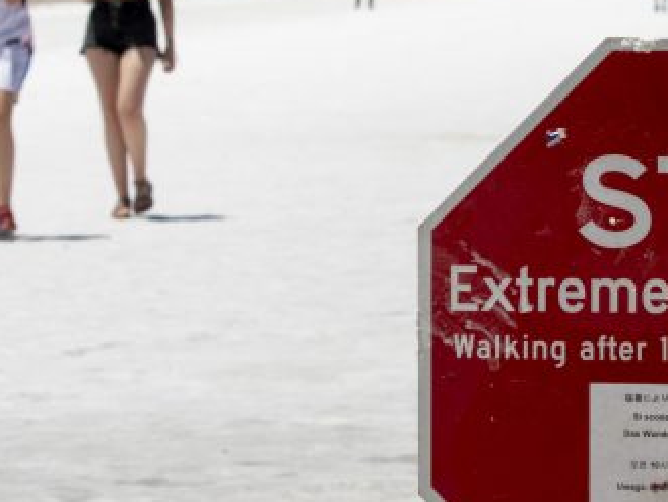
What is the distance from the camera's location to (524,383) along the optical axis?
3712mm

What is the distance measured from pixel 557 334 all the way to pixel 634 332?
92 mm

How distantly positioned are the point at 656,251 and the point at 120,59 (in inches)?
434

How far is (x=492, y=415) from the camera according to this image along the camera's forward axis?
146 inches

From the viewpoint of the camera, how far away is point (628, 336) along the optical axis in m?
3.70

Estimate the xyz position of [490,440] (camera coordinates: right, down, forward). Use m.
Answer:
(0.19, 0.23, 3.72)

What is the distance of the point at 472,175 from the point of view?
12.3 feet

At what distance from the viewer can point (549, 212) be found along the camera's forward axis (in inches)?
146

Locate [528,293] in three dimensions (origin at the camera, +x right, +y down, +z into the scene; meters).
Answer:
(0.23, 0.05, 3.70)

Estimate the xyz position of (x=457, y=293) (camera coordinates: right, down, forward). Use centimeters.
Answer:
(15, 5, 369)

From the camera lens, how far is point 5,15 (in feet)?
45.7

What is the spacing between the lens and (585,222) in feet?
12.1

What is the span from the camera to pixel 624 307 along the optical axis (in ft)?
12.1

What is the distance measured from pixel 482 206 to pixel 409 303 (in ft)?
25.6

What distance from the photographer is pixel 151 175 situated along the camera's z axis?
1771 cm

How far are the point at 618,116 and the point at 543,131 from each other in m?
0.09

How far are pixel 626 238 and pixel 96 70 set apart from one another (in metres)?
10.9

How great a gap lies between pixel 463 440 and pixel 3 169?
10.2 metres
